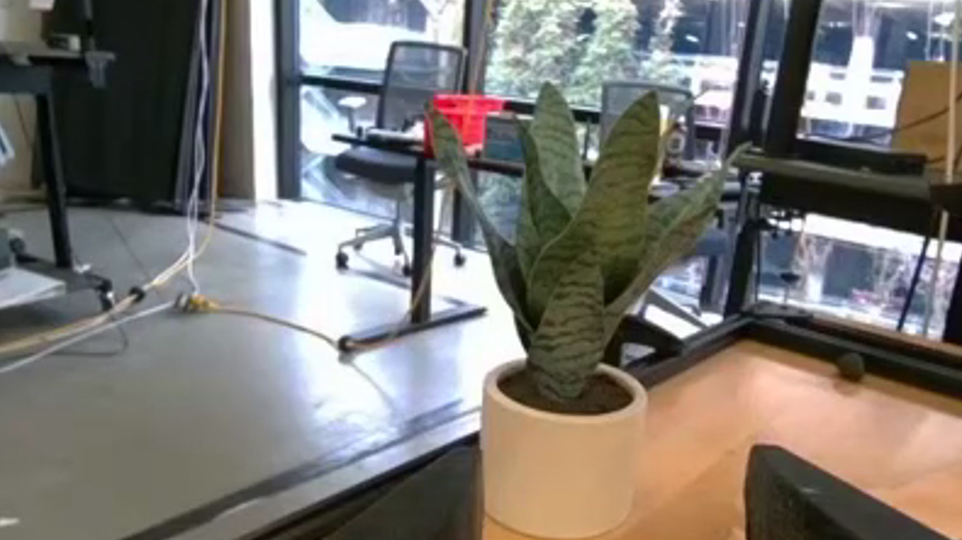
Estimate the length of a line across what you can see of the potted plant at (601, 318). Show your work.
Real size ≈ 23.9 cm
Endpoints: (571, 112), (629, 511)
Size in pixels = sqrt((629 - 571)^2 + (511 - 112)^2) = 403 px
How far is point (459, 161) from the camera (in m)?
0.438
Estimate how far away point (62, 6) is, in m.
2.749
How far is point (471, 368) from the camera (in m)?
2.910
